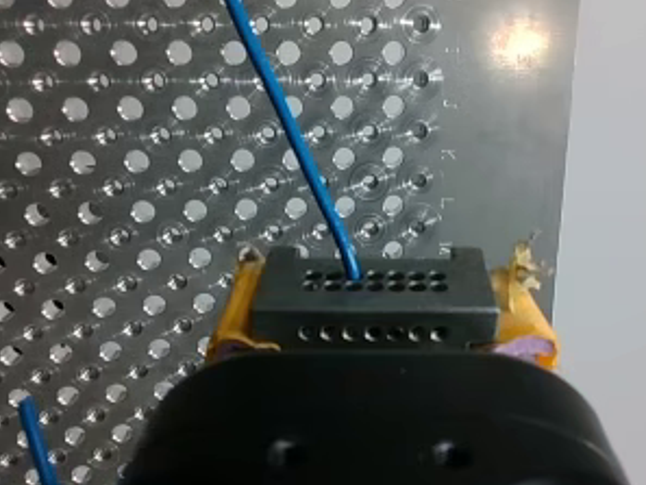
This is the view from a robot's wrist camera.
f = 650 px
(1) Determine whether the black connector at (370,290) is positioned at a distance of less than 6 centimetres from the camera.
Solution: No
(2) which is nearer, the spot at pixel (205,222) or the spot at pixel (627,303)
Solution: The spot at pixel (205,222)
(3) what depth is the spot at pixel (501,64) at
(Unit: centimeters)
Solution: About 28.2 centimetres
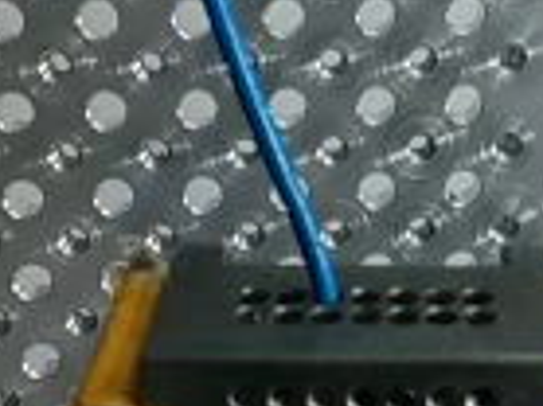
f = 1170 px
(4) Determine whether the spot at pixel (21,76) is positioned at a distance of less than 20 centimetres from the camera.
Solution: No
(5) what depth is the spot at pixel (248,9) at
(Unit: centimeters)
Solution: About 28.7 centimetres
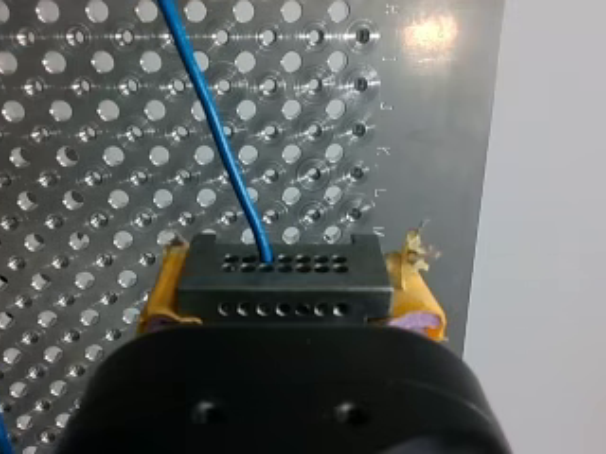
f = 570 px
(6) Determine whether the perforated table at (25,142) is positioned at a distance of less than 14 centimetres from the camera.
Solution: No
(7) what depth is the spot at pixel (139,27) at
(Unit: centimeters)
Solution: About 26.5 centimetres
